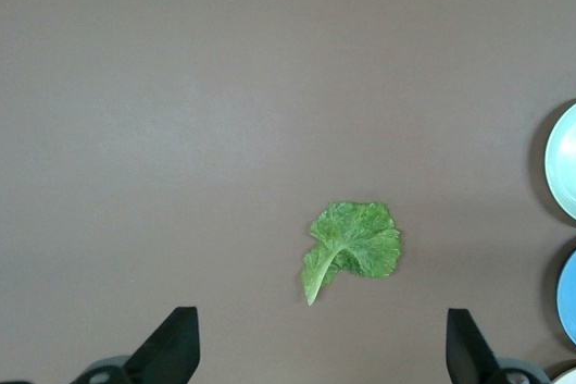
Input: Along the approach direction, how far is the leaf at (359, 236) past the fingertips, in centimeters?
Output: ~44.1 centimeters.
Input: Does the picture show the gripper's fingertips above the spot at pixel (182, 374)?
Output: Yes.
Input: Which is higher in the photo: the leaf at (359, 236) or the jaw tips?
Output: The leaf at (359, 236).
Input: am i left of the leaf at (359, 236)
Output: Yes.
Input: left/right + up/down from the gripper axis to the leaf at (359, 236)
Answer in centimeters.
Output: Right 2.4 centimeters and down 6.8 centimeters.
